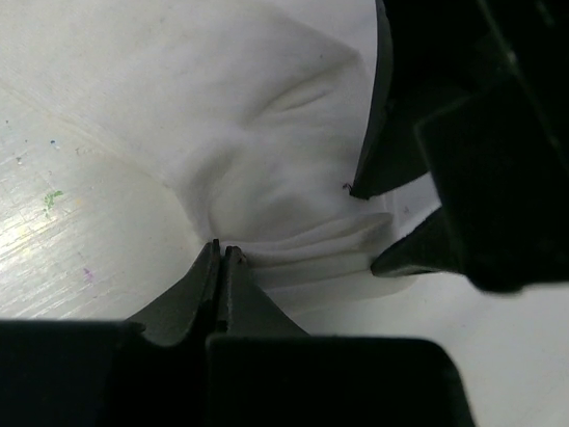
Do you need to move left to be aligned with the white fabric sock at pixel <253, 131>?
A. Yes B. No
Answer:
B.
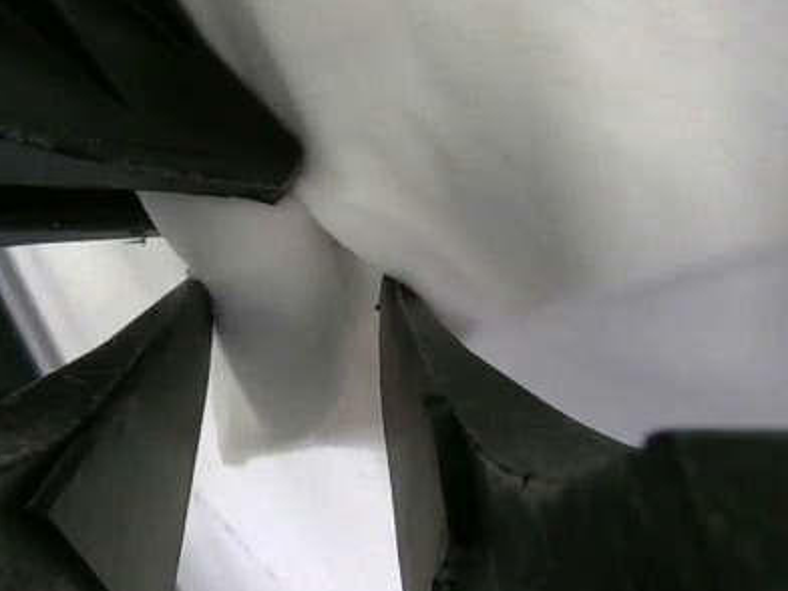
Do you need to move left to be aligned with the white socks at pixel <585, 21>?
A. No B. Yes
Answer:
A.
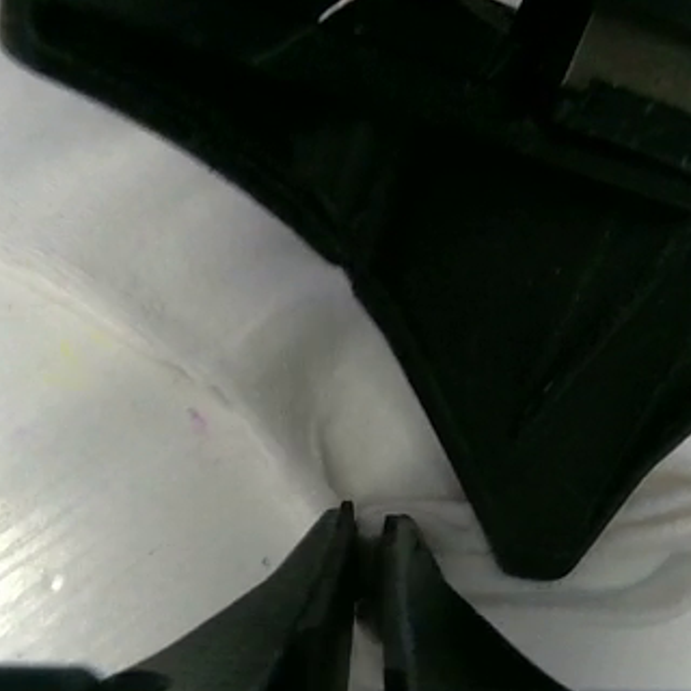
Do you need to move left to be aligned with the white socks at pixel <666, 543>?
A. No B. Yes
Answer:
A.
